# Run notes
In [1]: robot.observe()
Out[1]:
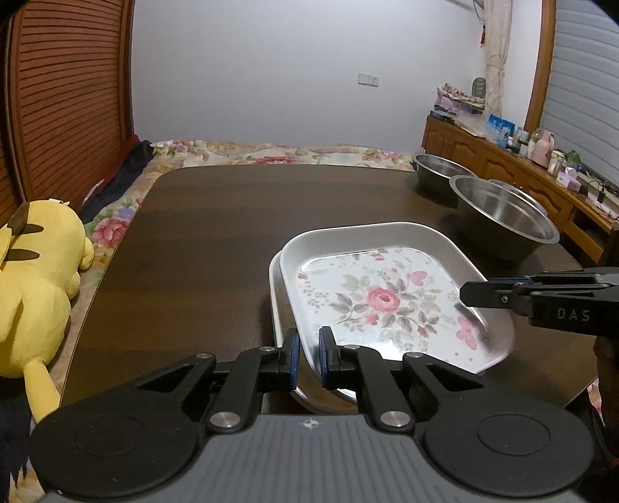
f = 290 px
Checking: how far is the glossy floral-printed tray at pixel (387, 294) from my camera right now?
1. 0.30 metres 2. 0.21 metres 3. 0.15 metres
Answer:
2
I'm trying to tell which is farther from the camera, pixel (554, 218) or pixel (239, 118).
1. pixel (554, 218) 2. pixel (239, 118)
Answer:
2
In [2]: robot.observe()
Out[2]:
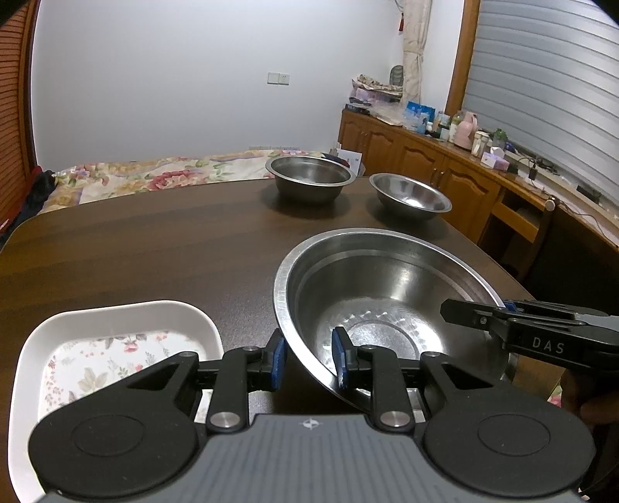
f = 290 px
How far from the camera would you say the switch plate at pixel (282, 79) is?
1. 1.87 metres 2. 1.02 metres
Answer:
1
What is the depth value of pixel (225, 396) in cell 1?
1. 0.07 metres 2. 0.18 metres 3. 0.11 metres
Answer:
1
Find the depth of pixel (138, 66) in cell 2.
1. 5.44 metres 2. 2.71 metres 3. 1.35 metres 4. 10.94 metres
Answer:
3
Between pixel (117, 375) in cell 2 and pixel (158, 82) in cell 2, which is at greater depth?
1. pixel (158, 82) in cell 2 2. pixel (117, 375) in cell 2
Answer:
1
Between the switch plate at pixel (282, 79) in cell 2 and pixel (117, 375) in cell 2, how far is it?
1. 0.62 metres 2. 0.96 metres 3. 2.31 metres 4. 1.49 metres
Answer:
3
